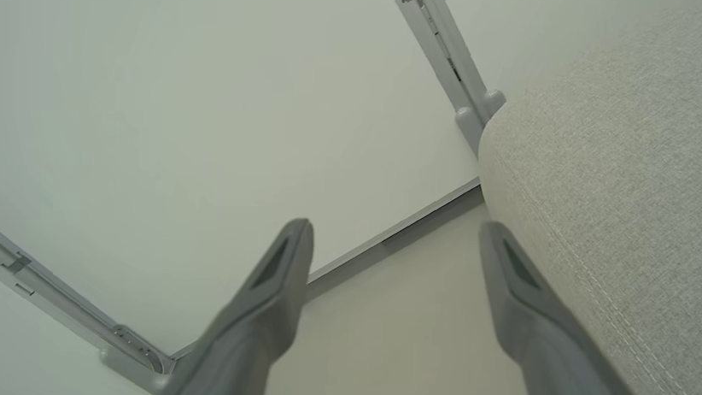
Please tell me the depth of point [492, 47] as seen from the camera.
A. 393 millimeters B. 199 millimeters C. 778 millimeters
C.
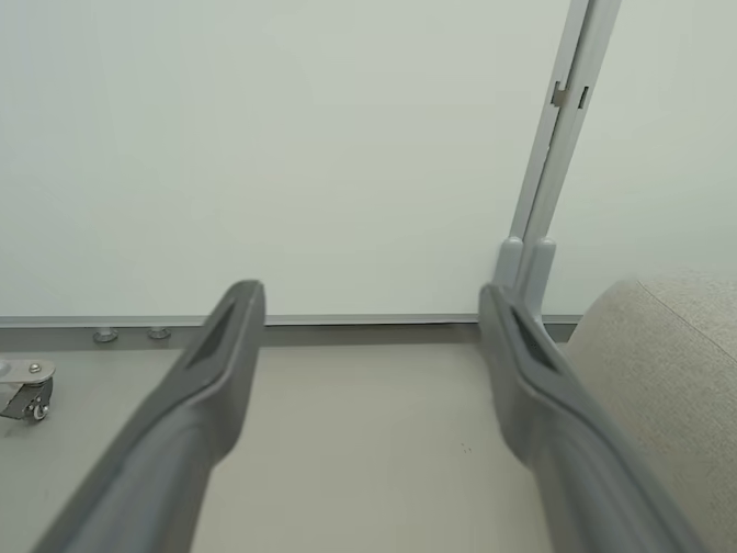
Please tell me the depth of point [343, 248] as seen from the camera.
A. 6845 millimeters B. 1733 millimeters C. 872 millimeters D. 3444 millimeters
C.
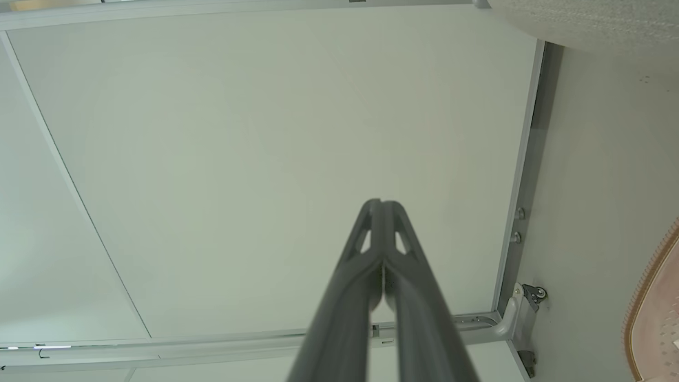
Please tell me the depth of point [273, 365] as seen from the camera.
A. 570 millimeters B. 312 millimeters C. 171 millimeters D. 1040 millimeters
D.
